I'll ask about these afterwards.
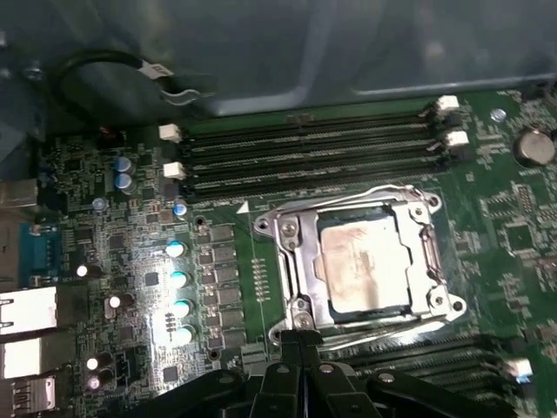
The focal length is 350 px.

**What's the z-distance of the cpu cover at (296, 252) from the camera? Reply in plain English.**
From where the picture was taken, the cpu cover at (296, 252) is about 175 millimetres away.

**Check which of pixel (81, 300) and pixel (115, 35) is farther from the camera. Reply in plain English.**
Of pixel (81, 300) and pixel (115, 35), the more distant from the viewpoint is pixel (81, 300).

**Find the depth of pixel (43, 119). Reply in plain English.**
The camera's distance to pixel (43, 119) comes out to 147 millimetres.

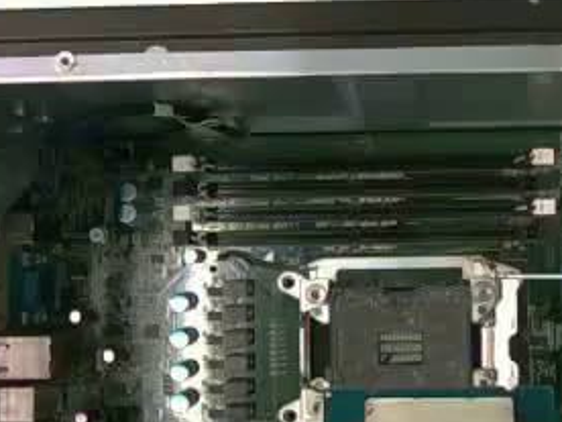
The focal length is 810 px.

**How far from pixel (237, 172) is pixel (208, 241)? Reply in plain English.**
The distance separating pixel (208, 241) and pixel (237, 172) is roughly 32 millimetres.

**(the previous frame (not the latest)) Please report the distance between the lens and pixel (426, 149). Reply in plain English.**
The depth of pixel (426, 149) is 191 millimetres.

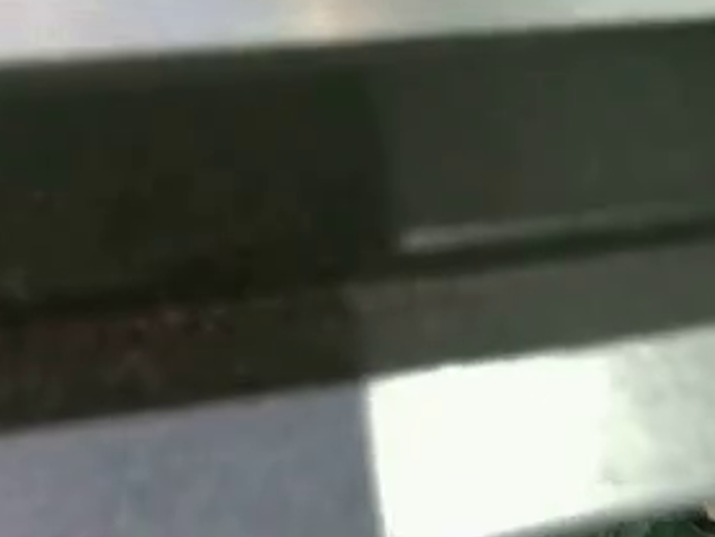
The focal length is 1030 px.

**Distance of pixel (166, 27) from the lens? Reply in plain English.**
The scene depth at pixel (166, 27) is 216 millimetres.

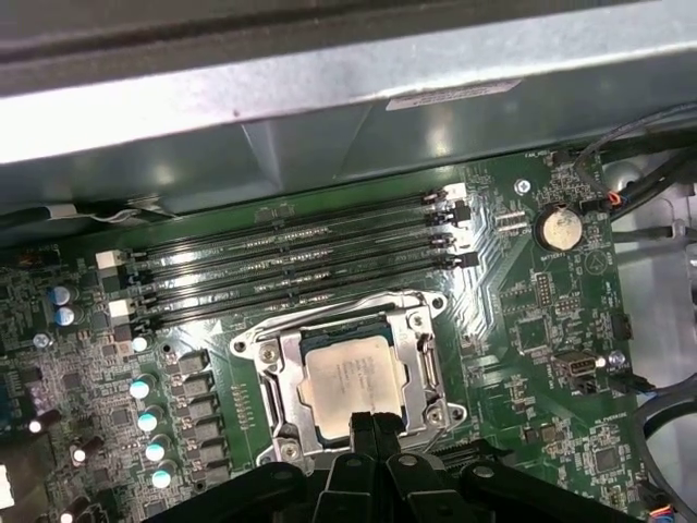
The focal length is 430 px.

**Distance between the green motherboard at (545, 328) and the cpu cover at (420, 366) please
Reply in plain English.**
The Euclidean distance from the green motherboard at (545, 328) to the cpu cover at (420, 366) measures 67 millimetres.

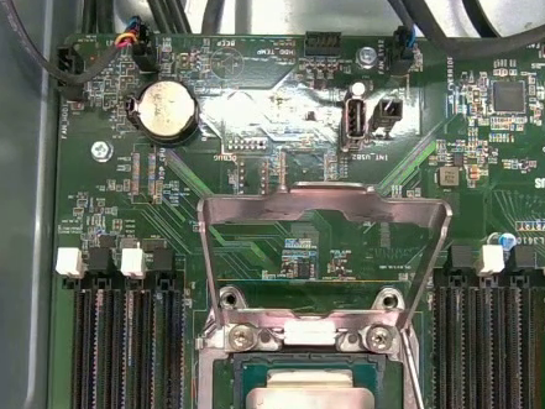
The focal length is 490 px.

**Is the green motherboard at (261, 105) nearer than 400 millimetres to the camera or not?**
Yes.

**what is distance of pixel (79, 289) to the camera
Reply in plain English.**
Measured from the camera, pixel (79, 289) is 166 millimetres away.

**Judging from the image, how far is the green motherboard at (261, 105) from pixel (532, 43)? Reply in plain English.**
The segment joining the green motherboard at (261, 105) and pixel (532, 43) has a length of 99 millimetres.

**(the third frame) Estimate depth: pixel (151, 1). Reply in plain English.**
Seen from the camera, pixel (151, 1) lies at a depth of 215 millimetres.

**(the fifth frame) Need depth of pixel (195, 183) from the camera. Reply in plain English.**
The estimated depth of pixel (195, 183) from the camera is 176 millimetres.

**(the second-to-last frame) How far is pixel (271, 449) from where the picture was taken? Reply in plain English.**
Pixel (271, 449) is at a depth of 199 millimetres.

